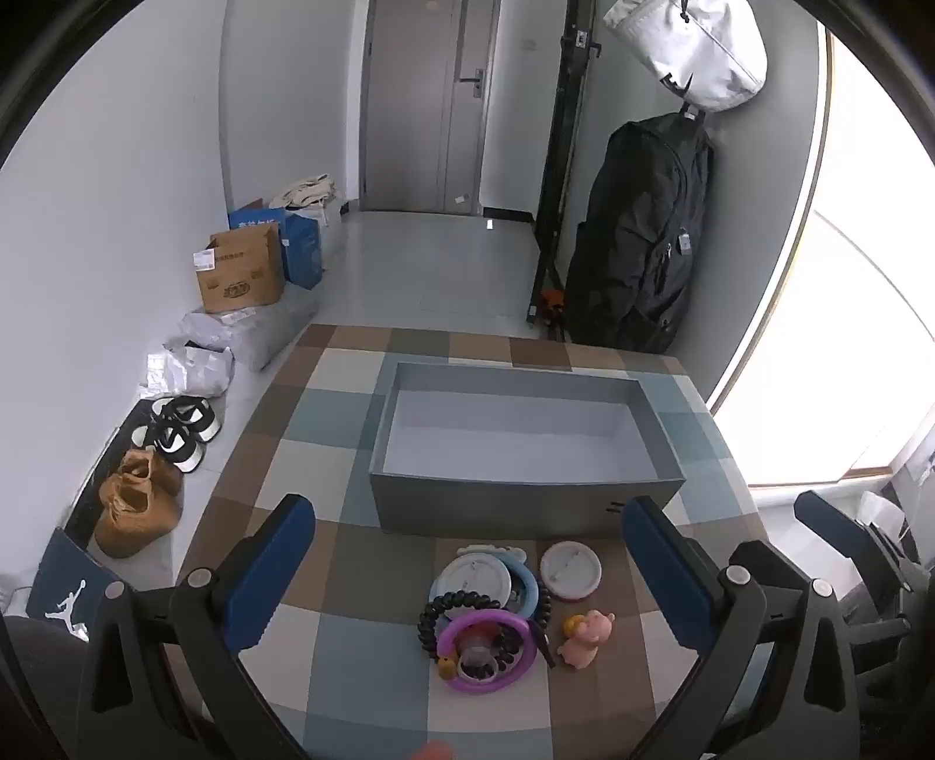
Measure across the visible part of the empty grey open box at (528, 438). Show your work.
True size ≈ 11.7 cm
Endpoints: (523, 539), (532, 367)
Apparent size = √((532 - 523)² + (539 - 367)²) = 172 px
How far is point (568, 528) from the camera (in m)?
0.21
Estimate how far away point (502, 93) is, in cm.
169.1
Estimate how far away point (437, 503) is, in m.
0.19
